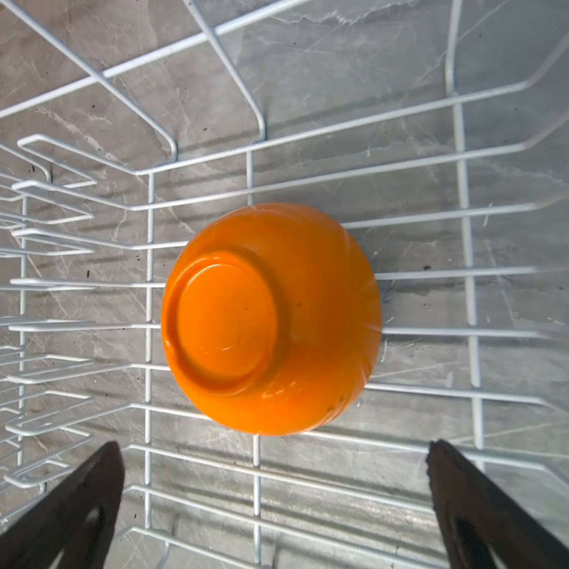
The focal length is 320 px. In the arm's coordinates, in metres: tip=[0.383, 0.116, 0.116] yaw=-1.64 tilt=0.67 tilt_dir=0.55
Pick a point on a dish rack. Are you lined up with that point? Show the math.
Dish rack: pixel (312, 499)
Where the gripper would land if lowered straight down: (312, 413)
Error right in the image ≈ -0.021 m
Error up in the image ≈ -0.070 m
Image right, in the arm's axes = (cos(yaw), sin(yaw)) = (cos(-1.64), sin(-1.64)) = (-0.069, -0.998)
Image up, in the arm's axes = (-sin(yaw), cos(yaw)) = (0.998, -0.069)
Move = error right * image right + error up * image up = -0.021 * (-0.069, -0.998) + (-0.070) * (0.998, -0.069) = (-0.068, 0.026) m
Goal = tip + move = (0.383, 0.116) + (-0.068, 0.026) = (0.315, 0.142) m
Distance to move = sqrt((-0.068)^2 + 0.026^2) = 0.073 m
Lined up (within 0.02 m)? 0.073 >= 0.02, so no
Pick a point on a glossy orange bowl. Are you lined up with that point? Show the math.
Glossy orange bowl: pixel (271, 301)
Where the gripper would land if lowered straight down: (312, 413)
Error right in the image ≈ -0.010 m
Error up in the image ≈ 0.043 m
Image right, in the arm's axes = (cos(yaw), sin(yaw)) = (cos(-1.64), sin(-1.64)) = (-0.069, -0.998)
Image up, in the arm's axes = (-sin(yaw), cos(yaw)) = (0.998, -0.069)
Move = error right * image right + error up * image up = -0.010 * (-0.069, -0.998) + 0.043 * (0.998, -0.069) = (0.044, 0.007) m
Goal = tip + move = (0.383, 0.116) + (0.044, 0.007) = (0.427, 0.123) m
Distance to move = sqrt(0.044^2 + 0.007^2) = 0.045 m
Lined up (within 0.02 m)? 0.045 >= 0.02, so no
